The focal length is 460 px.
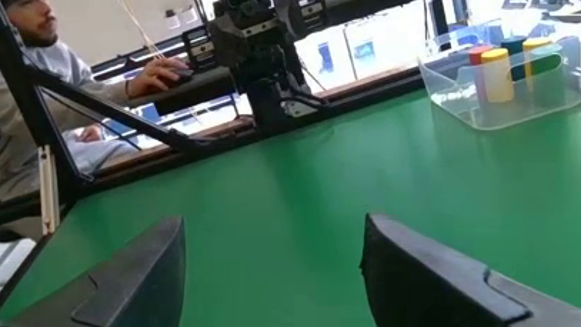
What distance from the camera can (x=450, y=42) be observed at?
70.5cm

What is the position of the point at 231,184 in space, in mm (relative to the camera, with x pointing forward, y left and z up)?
(623, 81, -29)

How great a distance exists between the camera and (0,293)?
0.51 m

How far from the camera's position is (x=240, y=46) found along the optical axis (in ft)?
1.80

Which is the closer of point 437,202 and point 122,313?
point 122,313

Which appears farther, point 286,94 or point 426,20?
point 426,20

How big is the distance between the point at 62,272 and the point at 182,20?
7.340ft

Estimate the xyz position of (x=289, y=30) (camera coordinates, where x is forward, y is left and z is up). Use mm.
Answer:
(558, 3, 161)

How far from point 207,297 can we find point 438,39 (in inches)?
20.24

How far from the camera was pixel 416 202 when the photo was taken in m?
0.46

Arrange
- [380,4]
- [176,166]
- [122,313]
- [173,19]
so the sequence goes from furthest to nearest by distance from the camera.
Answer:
1. [173,19]
2. [380,4]
3. [176,166]
4. [122,313]

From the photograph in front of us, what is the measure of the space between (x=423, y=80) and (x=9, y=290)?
2.173 feet

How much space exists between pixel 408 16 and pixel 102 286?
3214 mm

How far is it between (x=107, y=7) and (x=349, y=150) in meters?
2.34

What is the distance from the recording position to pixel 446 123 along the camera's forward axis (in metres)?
0.61

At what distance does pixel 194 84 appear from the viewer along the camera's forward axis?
3.471 ft

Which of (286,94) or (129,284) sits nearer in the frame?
(129,284)

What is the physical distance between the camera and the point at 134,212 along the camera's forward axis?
627mm

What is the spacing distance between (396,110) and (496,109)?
178mm

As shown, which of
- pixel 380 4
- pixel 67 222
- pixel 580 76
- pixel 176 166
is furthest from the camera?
pixel 380 4

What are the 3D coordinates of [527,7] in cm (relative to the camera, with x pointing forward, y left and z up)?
(301.4, -144.9, 96.6)

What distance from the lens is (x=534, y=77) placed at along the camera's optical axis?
53.6 cm

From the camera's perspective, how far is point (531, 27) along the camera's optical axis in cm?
63.5
